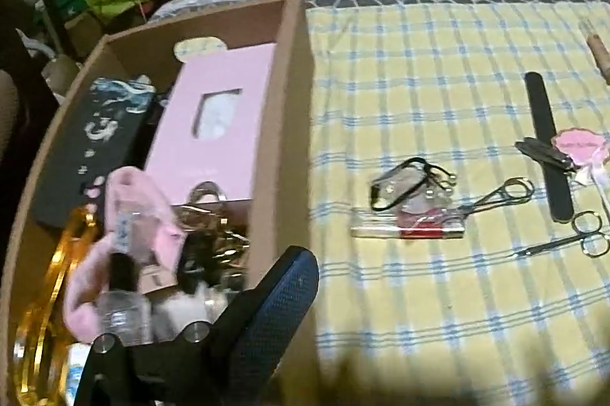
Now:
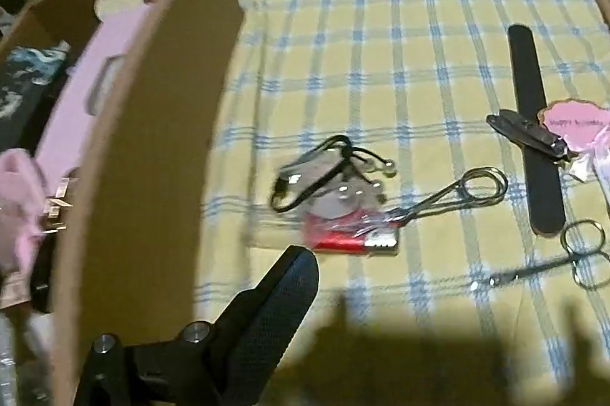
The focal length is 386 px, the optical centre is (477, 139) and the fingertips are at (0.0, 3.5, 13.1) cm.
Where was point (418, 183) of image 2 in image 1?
[472, 189]
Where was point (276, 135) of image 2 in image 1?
[362, 158]
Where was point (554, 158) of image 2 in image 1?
[564, 170]
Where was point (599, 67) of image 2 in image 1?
[593, 103]
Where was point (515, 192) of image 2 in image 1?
[539, 194]
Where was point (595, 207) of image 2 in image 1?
[594, 202]
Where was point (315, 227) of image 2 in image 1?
[406, 220]
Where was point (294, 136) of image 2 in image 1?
[376, 158]
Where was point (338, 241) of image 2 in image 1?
[423, 229]
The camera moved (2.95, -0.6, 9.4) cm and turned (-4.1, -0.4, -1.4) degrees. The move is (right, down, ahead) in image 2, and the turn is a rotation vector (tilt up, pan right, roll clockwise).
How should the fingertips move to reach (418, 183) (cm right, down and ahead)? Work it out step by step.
Same point in image 1: (472, 189)
Lens distortion: small
Corrected for the turn = (472, 189) rotated by (4.1, 0.4, 1.4) degrees = (474, 161)
Shift in x = 474 - 418 = 56 px
Pixels from centre = 474 - 477 = -3 px
Depth = (focal length * move right - pixels from centre * move ahead) / shift = (386 * 2.95 - (-3) * 9.4) / 56 = (1138.7 - (-28.2)) / 56 = 1166.9 / 56 = 20.8 cm
Right of the camera = (x - centre x) * depth / focal length = (418 - 477) * 20.8 / 386 = -3.2 cm
Down from the camera = (y - centre y) * depth / focal length = (183 - 139) * 20.8 / 386 = 2.4 cm
From the fingertips = (right, down, depth) - fingertips = (-3.2, 2.4, 20.8) - (0.0, 3.5, 13.1) = (-3.2, -1.1, 7.7) cm
Is that point where the fingertips would close? no
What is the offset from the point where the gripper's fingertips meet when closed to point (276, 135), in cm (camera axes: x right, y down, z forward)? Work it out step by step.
Same point in image 1: (362, 158)
Lens distortion: too large to triangulate
Estimated depth: about 20.9 cm
Right of the camera: about -12.0 cm
Down from the camera: about -0.2 cm
From the fingertips = (right, down, depth) - fingertips = (-12.0, -0.2, 20.9) - (0.0, 3.5, 13.1) = (-12.0, -3.7, 7.8) cm
Is that point where the fingertips would close? no
